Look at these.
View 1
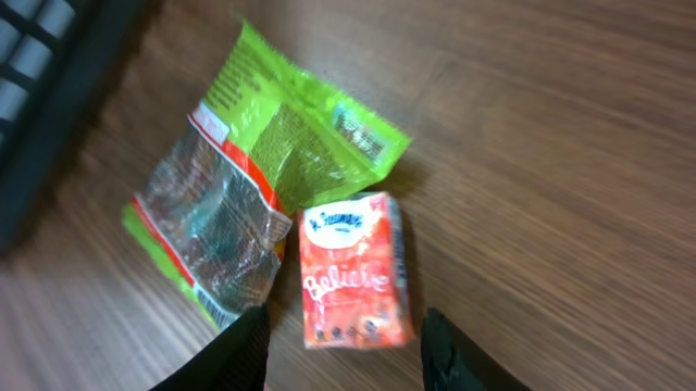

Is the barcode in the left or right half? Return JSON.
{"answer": "left"}
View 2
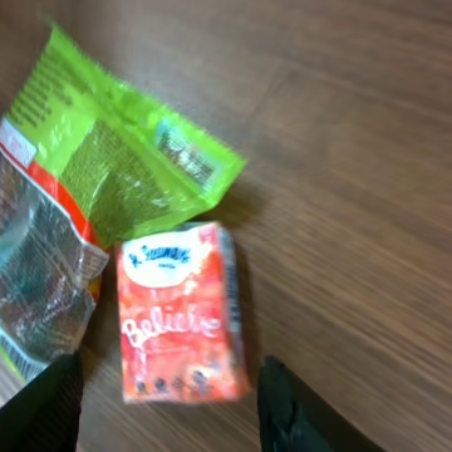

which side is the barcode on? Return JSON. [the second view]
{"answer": "left"}
